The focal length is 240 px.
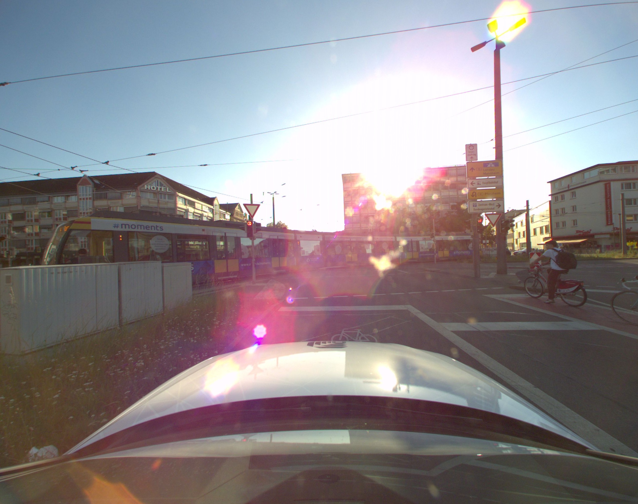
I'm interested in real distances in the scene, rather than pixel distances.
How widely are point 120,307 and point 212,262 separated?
825cm

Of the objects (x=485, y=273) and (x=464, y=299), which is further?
(x=485, y=273)

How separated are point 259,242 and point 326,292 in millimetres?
7499

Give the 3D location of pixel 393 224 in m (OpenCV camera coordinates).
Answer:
(14.95, -5.46, 51.00)

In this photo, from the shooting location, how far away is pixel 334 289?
382 inches

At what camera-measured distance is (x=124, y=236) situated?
1096 centimetres

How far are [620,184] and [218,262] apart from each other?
67.0 metres

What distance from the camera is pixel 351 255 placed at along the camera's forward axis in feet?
74.0

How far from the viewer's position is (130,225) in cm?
921

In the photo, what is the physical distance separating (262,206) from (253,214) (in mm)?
656

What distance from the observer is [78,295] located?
11.7 feet

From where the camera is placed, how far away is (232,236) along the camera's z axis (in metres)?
13.3

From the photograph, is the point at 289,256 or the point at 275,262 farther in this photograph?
the point at 289,256

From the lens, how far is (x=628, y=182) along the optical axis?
42.6 m

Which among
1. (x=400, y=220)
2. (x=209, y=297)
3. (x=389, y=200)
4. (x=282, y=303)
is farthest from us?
(x=389, y=200)

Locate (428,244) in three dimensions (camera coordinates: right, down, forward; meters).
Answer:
(11.97, -0.75, 27.13)

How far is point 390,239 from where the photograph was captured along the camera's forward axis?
84.6 feet

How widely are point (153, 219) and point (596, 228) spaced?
219 feet

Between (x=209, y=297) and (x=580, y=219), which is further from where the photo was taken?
(x=580, y=219)

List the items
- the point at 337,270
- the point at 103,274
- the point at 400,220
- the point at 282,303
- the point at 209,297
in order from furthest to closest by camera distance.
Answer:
the point at 400,220, the point at 337,270, the point at 282,303, the point at 209,297, the point at 103,274

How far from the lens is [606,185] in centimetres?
4249

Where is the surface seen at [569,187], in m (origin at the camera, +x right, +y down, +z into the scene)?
(50.58, -12.83, 49.12)

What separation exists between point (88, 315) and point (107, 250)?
6586 millimetres
